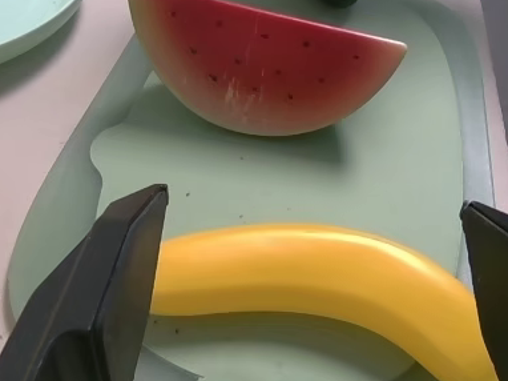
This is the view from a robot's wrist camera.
**Working right-to-left across the frame, which of the watermelon wedge and the banana gets handled last, the watermelon wedge or the banana?**
The watermelon wedge.

**In the camera image, which one lacks the other on its left side: the banana or the watermelon wedge?**
The watermelon wedge.

